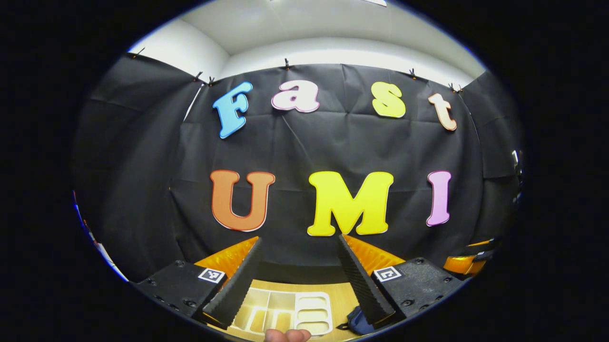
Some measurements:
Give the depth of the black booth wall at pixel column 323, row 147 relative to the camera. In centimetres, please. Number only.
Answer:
59.2
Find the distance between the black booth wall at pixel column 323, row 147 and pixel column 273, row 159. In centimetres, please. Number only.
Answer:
21.2
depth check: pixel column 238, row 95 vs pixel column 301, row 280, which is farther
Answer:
pixel column 238, row 95
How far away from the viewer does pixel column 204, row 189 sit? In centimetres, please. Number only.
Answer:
58.6
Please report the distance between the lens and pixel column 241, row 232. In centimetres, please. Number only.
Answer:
55.8
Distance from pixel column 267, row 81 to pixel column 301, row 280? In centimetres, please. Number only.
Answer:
114.7
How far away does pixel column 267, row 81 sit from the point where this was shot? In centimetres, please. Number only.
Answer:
66.8
